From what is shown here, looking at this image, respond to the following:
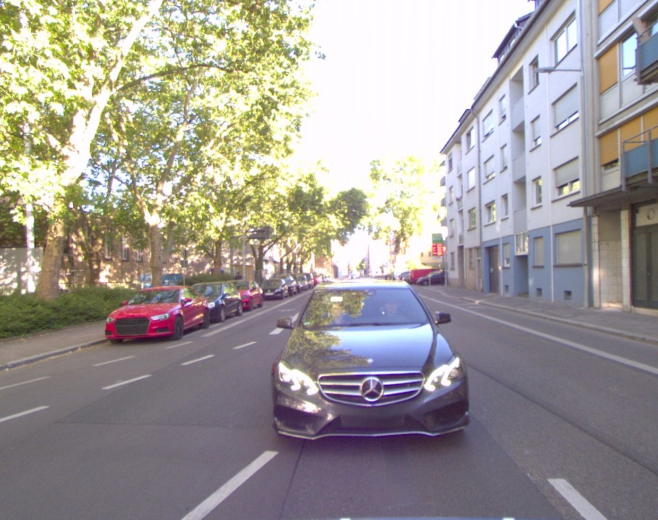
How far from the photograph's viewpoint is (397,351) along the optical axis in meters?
4.67

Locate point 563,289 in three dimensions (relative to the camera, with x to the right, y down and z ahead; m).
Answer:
(9.72, 1.26, 19.51)

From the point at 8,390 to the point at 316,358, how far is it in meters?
6.24

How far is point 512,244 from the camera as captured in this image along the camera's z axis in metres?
26.0

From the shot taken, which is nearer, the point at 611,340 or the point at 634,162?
the point at 611,340

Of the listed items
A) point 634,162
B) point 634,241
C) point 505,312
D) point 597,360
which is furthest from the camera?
point 505,312

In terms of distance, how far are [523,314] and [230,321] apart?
11080 mm

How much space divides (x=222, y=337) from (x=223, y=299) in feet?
13.6

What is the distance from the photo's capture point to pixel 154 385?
7814 millimetres

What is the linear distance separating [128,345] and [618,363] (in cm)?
1148

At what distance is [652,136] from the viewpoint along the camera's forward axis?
11.4m

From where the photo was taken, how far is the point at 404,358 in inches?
179

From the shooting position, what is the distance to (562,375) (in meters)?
7.58

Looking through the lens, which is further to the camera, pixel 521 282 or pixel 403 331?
pixel 521 282

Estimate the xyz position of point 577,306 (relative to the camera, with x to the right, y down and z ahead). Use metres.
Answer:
(9.68, 1.84, 18.29)

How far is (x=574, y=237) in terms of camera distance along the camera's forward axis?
1874cm

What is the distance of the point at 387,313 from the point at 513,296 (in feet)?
71.8

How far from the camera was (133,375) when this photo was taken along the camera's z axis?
872 cm

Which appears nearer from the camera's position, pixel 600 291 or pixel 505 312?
pixel 600 291

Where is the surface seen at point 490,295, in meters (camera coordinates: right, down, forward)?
(9.89, 2.19, 28.96)

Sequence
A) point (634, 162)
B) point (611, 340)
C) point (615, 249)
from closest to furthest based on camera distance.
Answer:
point (611, 340) < point (634, 162) < point (615, 249)

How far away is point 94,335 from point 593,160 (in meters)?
17.5

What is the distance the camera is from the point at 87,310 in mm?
16008
